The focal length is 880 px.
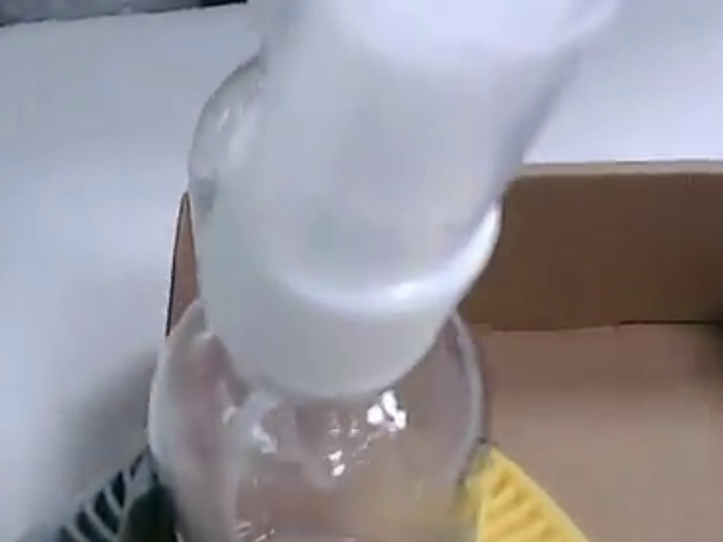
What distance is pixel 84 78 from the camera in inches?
12.02

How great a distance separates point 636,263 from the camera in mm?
224

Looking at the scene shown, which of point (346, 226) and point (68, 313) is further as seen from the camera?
point (68, 313)

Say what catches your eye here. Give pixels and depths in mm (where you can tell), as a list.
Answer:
- open cardboard box (702, 259): 225 mm
- clear bottle (313, 434)

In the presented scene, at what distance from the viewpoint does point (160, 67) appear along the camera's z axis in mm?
313

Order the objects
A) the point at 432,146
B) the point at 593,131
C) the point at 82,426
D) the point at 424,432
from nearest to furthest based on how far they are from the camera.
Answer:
the point at 432,146 < the point at 424,432 < the point at 82,426 < the point at 593,131

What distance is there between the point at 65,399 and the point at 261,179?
158 mm

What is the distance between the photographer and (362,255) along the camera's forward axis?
7.9 centimetres

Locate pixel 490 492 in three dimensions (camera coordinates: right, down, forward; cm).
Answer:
(1.7, 2.9, 11.6)

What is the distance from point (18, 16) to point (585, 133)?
0.648ft

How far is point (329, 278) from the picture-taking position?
0.266 ft

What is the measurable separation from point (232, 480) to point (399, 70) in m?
0.060

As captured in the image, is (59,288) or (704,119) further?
(704,119)

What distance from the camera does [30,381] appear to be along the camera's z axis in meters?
0.218

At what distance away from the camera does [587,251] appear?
0.219 metres

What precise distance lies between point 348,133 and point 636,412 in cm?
17.7

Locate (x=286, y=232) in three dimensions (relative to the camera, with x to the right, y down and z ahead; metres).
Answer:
(-0.007, -0.003, 0.079)

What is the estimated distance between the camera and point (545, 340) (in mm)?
239
